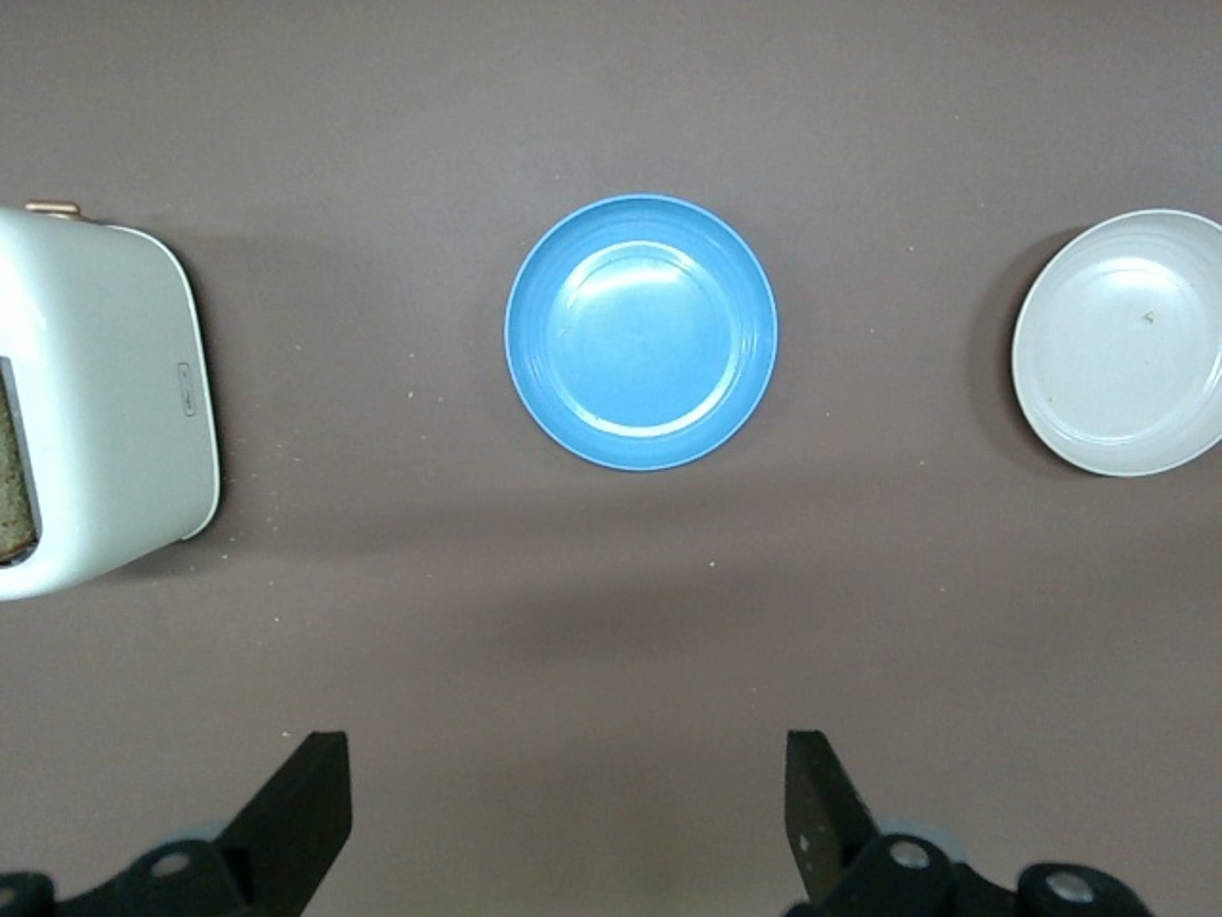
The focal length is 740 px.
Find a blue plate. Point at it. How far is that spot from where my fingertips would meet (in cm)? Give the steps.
Where the fingertips would meet: pixel (570, 746), depth ≈ 16.4 cm
Blue plate: pixel (642, 310), depth ≈ 55.3 cm
Ahead = object depth − fingertip depth = 55.3 − 16.4 = 38.9 cm
Right of the fingertips ≈ 2.9 cm
Down from the fingertips ≈ -17.9 cm
Total distance = √(ahead² + right² + down²) = √(38.9² + 2.9² + (-17.9)²) = 42.9 cm
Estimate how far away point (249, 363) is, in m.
0.560
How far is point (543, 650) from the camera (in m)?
0.606
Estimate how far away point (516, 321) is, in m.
0.541
